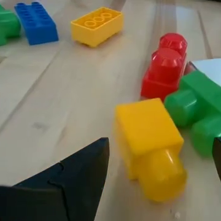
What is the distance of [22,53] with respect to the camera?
22.8 centimetres

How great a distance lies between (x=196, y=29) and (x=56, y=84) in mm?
223

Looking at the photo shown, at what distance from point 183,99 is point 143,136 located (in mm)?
50

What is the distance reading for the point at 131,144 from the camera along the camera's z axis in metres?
0.108

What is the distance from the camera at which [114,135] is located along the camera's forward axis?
0.149 meters

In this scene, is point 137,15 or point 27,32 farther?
point 137,15

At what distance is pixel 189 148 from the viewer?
13.9 centimetres

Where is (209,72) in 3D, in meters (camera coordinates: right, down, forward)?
(0.089, -0.035, 0.169)

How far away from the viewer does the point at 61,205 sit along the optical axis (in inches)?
2.37

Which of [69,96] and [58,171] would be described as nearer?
[58,171]

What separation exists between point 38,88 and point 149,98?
97mm

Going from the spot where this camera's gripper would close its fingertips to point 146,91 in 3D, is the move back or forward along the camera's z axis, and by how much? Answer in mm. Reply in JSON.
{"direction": "forward", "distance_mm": 67}

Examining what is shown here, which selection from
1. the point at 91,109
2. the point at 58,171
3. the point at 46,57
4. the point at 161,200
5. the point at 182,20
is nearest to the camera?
the point at 58,171

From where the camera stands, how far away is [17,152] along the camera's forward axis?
0.468ft

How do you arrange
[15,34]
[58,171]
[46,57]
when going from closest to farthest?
[58,171] < [46,57] < [15,34]

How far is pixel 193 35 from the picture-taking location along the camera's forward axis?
0.266 metres

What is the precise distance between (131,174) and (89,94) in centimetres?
8.7

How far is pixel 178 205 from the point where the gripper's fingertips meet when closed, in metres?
0.039

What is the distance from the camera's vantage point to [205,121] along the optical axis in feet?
0.414

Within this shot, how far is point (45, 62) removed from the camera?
21.6 cm

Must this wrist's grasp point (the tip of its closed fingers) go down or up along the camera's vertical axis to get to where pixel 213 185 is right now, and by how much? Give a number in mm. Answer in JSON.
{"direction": "down", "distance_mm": 29}

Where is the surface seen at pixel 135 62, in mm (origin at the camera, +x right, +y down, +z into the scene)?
(28, -52, 217)

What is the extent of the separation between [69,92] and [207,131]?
0.395 ft

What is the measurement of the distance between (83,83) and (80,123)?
49 mm

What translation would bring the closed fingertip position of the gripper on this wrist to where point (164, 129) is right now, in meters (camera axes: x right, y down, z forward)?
(0.002, -0.009, 0.008)

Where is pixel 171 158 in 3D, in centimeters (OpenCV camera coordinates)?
(3.3, 2.6, 10.5)
